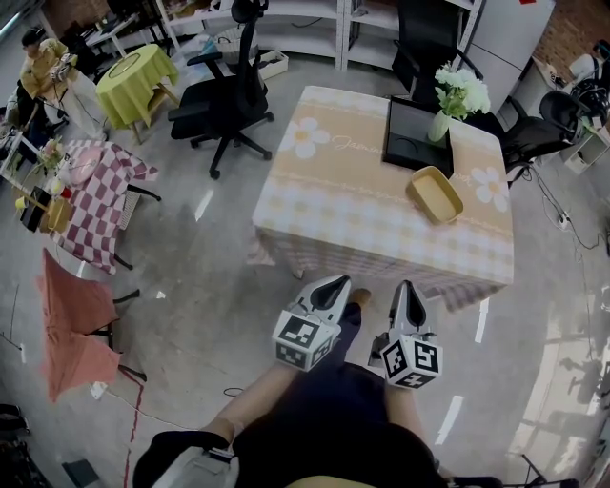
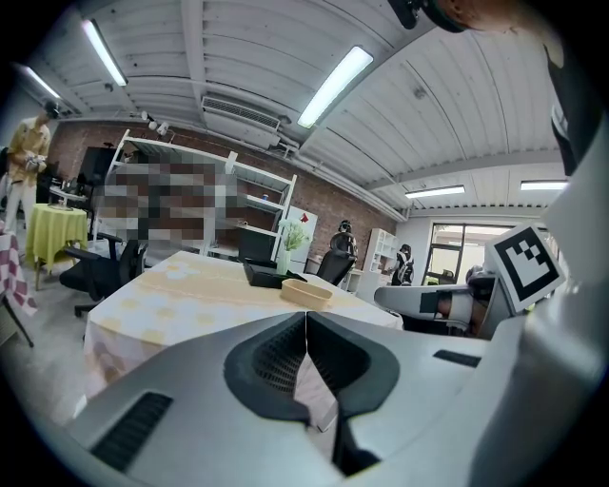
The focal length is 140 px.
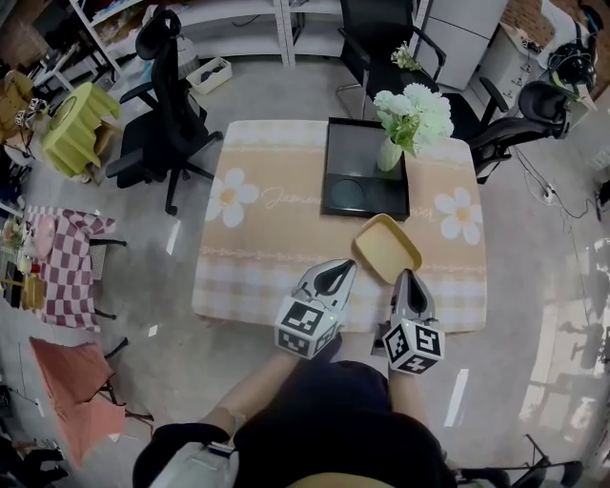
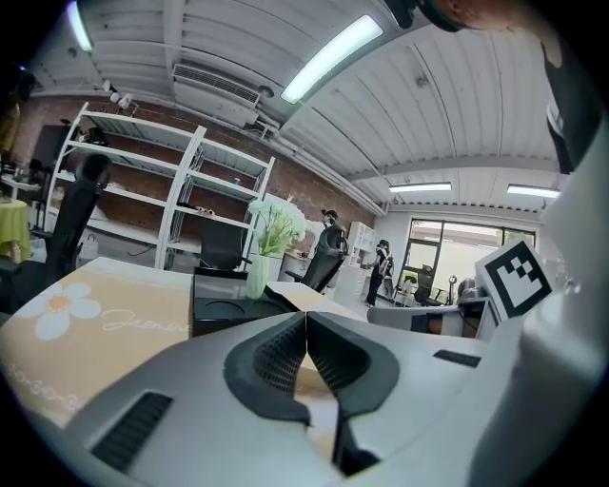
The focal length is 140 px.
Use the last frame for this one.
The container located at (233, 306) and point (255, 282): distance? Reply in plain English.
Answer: As the crow flies, the container located at (233, 306) to point (255, 282) is 0.3 feet.
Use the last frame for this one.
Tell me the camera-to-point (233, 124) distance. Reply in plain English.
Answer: The camera sees point (233, 124) at a depth of 5.9 feet.
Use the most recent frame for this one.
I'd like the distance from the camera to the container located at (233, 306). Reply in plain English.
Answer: The container located at (233, 306) has a depth from the camera of 0.9 feet.
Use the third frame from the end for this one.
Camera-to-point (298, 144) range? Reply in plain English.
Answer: From the lens, point (298, 144) is about 7.6 feet away.
